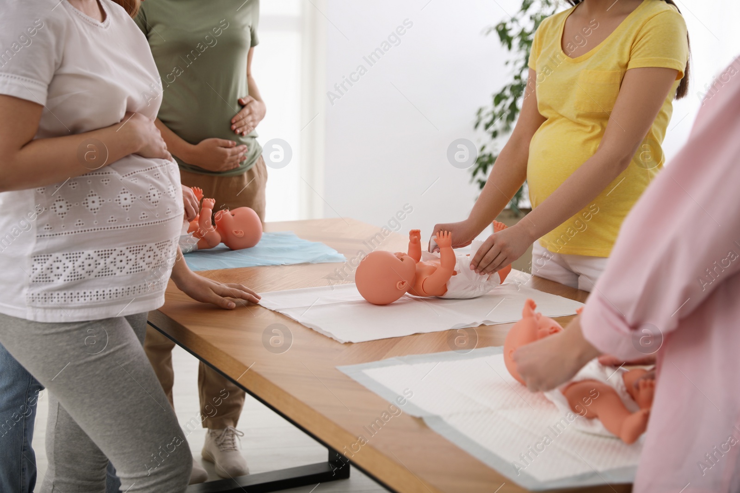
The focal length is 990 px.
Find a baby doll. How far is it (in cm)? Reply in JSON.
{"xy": [424, 272], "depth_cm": 235.1}
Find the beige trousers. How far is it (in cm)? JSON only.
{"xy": [161, 347], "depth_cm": 302.9}
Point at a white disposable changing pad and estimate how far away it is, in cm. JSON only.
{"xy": [406, 311], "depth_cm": 224.7}
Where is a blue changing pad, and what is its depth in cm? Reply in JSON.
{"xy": [264, 253], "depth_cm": 283.1}
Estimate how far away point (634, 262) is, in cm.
153.7
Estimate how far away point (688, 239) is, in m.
1.508
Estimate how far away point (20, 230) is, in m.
1.915
